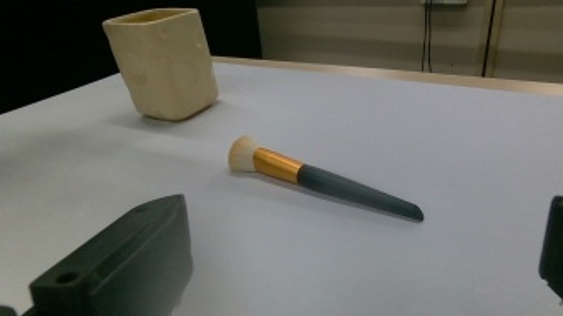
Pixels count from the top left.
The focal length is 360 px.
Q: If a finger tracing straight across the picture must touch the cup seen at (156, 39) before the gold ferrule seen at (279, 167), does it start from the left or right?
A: left
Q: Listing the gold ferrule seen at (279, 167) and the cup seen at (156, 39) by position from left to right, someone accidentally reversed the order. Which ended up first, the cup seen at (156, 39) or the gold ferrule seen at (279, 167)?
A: the gold ferrule
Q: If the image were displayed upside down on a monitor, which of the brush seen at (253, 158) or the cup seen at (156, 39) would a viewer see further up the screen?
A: the brush
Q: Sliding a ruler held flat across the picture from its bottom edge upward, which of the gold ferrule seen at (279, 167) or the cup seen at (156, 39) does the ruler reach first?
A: the gold ferrule
